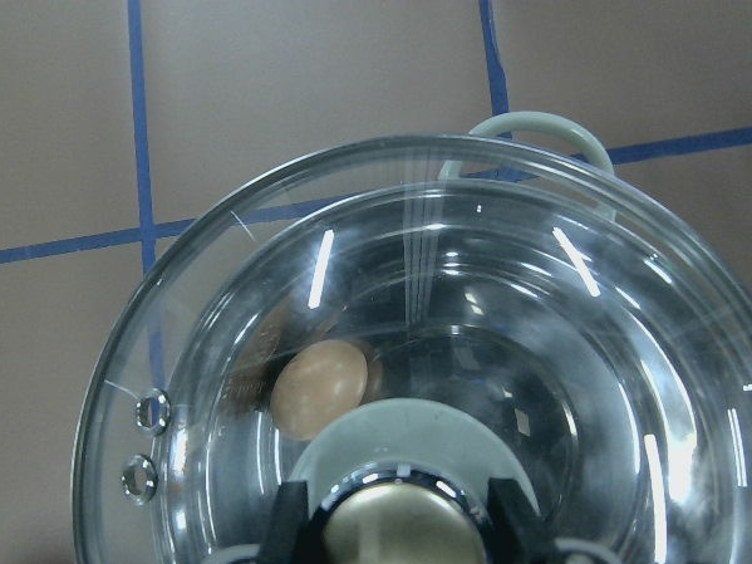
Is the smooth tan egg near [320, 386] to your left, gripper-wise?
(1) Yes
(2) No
(1)
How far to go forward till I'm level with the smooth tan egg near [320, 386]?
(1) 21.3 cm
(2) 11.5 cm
(2)
